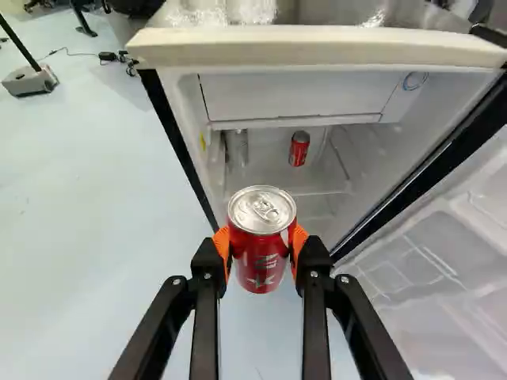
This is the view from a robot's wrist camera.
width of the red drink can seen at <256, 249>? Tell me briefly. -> Best guess: 0.051 metres.
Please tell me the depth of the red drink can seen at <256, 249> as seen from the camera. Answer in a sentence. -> The camera is 0.152 metres from the red drink can seen at <256, 249>.
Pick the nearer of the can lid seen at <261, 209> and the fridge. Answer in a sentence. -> It's the can lid.
